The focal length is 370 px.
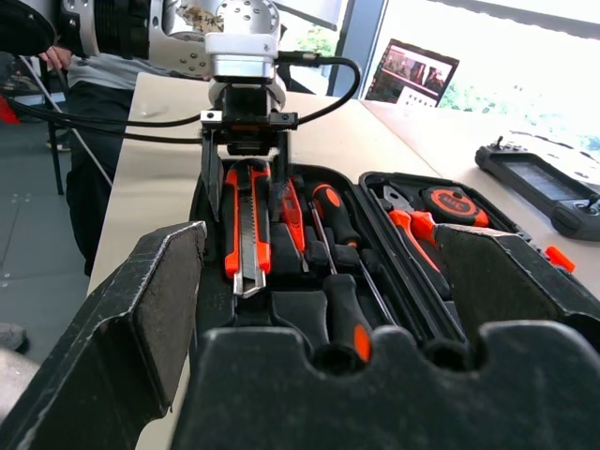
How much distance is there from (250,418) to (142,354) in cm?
2.7

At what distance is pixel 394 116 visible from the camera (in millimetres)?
662

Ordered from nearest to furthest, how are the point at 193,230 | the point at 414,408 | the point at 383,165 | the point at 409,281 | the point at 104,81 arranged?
the point at 414,408 → the point at 193,230 → the point at 409,281 → the point at 383,165 → the point at 104,81

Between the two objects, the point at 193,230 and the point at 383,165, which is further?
the point at 383,165

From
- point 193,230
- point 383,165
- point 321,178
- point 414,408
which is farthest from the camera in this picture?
point 383,165

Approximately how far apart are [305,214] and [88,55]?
22.5 cm

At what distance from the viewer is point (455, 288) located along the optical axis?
3.55 inches

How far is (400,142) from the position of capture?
0.56 meters

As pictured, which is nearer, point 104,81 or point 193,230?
point 193,230

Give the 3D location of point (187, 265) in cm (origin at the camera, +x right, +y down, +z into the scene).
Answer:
(-2.5, 1.0, 8.6)

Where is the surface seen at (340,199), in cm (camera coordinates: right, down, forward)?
(4.2, -2.2, 33.6)

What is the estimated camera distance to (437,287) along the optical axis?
0.26 metres

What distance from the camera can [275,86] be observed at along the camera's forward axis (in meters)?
0.28

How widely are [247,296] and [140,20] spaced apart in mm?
234

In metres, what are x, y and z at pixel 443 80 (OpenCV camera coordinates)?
(0.368, -0.354, 0.907)

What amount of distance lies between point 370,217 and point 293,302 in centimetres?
11.3

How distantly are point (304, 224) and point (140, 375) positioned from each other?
0.25 metres

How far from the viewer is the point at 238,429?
0.04 m

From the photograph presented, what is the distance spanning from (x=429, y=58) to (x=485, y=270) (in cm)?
103.1

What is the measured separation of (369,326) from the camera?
0.721 feet

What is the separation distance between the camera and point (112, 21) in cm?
28.8

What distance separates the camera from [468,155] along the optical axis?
57.4 centimetres

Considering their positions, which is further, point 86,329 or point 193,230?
point 193,230
